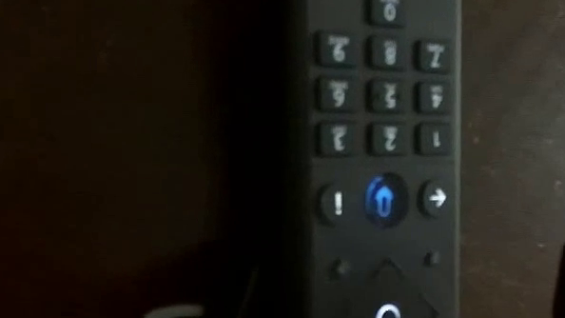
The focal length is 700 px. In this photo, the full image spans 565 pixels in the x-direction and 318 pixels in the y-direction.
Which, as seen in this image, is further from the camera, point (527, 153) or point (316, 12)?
point (527, 153)

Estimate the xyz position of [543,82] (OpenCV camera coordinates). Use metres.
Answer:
(0.080, -0.023, 0.216)

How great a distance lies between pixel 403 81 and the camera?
15.5 cm

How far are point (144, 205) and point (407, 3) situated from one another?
2.89 inches

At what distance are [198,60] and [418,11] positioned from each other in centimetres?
5.1

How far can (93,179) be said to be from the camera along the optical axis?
14.9 centimetres

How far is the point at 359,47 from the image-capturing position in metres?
0.149

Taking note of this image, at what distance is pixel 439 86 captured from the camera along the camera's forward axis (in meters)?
0.159

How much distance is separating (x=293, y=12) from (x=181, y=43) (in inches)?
1.14

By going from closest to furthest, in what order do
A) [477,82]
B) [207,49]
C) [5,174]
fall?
[5,174] → [207,49] → [477,82]

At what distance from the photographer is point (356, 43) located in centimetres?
14.9

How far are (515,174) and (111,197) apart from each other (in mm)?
121

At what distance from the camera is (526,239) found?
20.9cm

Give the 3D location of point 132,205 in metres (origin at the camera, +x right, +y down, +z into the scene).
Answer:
(-0.033, 0.010, 0.152)

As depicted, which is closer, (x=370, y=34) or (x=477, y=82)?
(x=370, y=34)

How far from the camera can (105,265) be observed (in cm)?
14.9

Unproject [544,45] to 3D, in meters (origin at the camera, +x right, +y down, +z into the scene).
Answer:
(0.081, -0.035, 0.217)

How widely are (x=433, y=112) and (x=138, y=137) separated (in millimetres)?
66

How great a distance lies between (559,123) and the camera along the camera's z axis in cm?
21.8

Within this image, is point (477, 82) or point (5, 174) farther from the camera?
point (477, 82)

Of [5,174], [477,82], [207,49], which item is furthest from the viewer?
[477,82]

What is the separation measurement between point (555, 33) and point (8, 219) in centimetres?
16.9

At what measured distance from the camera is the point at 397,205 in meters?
0.153
